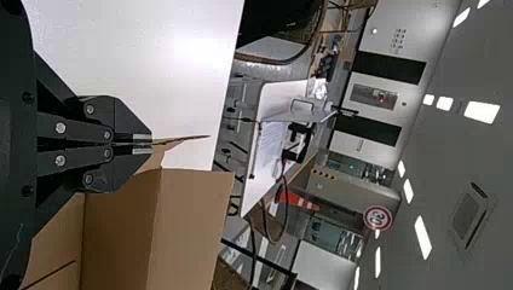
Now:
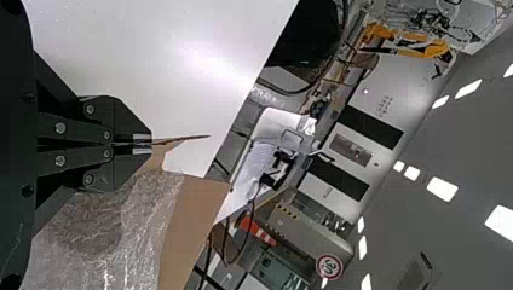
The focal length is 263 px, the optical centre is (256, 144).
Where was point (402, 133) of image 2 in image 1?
[424, 64]
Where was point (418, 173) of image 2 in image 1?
[451, 102]
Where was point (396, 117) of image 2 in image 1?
[414, 49]
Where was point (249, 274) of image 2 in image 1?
[303, 241]
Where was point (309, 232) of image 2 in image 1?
[350, 189]
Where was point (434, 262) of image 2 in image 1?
[488, 190]
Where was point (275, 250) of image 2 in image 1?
[322, 213]
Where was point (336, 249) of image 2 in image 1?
[382, 198]
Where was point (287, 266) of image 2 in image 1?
[337, 225]
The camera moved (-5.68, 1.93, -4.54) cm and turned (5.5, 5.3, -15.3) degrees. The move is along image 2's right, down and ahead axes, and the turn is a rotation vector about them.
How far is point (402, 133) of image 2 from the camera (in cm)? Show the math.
Same point in image 1: (424, 64)
Lens distortion: small
Without the rotation = (424, 64) rotated by (-5.5, -5.3, 15.3) degrees = (400, 134)
Disparity in x = 400 - 402 = -2 px, too small to triangulate
Estimated depth: about 879.8 cm
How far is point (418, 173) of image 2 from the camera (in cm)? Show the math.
Same point in image 1: (451, 102)
Lens distortion: small
Without the rotation = (451, 102) rotated by (-5.5, -5.3, 15.3) degrees = (416, 175)
Disparity in x = 416 - 418 = -2 px, too small to triangulate
Estimated depth: about 620.3 cm
